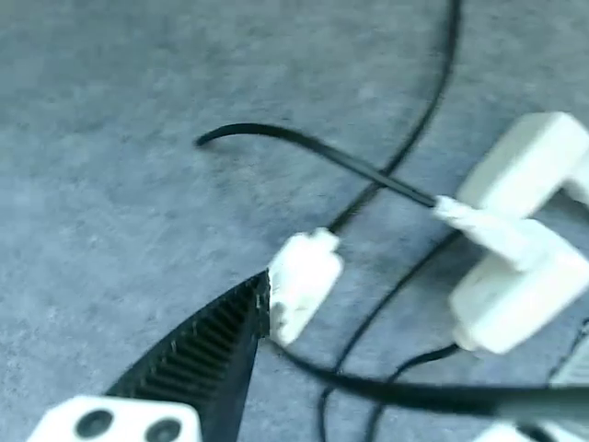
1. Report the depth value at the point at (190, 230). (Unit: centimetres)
21.6 cm, roughly.
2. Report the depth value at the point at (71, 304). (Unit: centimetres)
23.2 cm, roughly.
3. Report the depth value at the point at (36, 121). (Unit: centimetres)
22.6 cm, roughly.
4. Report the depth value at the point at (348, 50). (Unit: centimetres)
19.4 cm, roughly.
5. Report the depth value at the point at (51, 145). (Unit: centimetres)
22.6 cm, roughly.
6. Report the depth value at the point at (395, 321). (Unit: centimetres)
20.2 cm, roughly.
